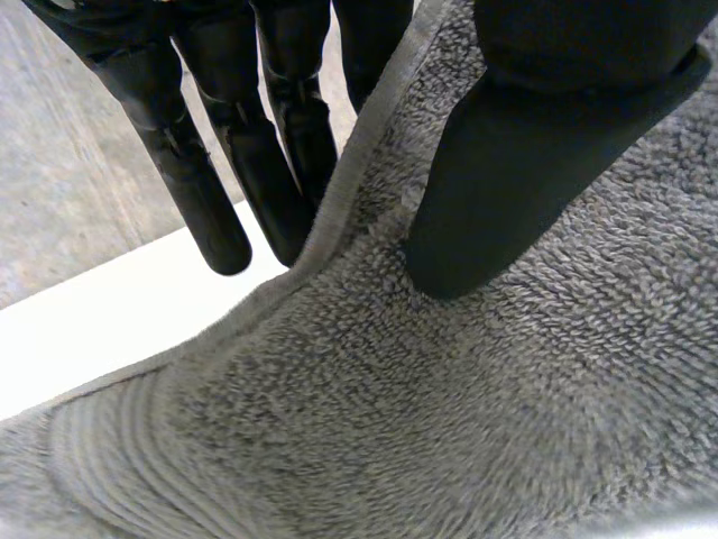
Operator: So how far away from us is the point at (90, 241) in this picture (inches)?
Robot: 19 in
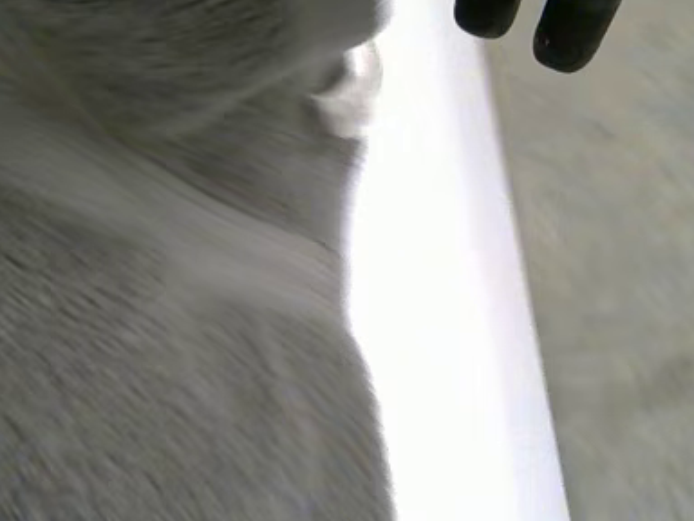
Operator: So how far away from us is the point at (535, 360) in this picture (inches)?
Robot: 27 in
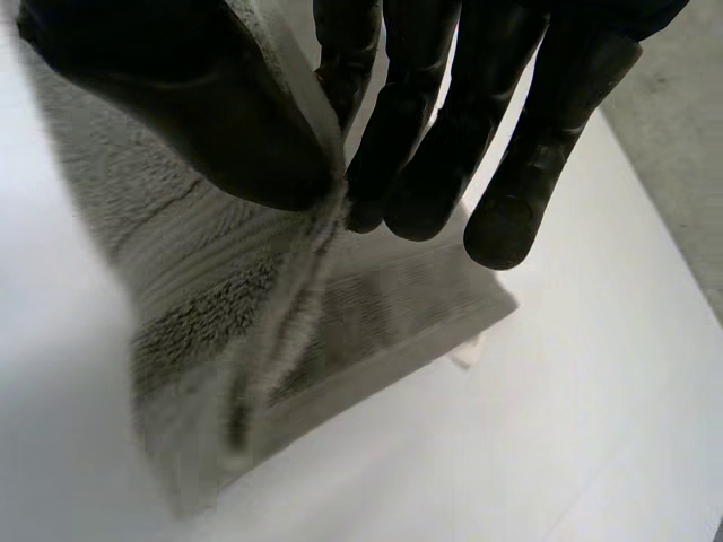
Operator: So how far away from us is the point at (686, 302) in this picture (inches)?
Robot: 22 in
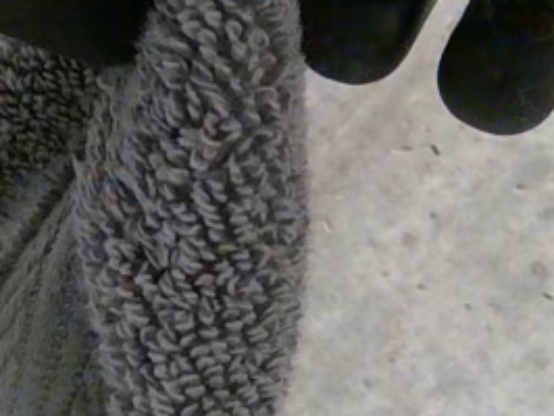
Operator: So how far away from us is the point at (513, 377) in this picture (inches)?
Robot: 26 in
